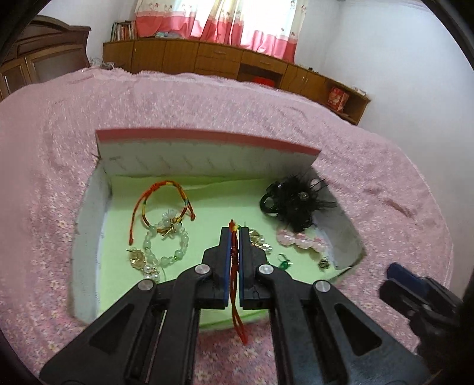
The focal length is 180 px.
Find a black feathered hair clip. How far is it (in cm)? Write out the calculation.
Location: (295, 199)
Edge pixels: (281, 181), (312, 221)
Span in the image = sqrt((312 - 281)**2 + (221 - 181)**2) = 51 px
Actual span ~ 6.2 cm
Depth = focal length * actual span / span in the image = 180 * 6.2 / 51 = 21.9 cm
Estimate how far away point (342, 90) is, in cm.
165.7
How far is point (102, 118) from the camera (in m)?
0.293
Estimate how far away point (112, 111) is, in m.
0.318
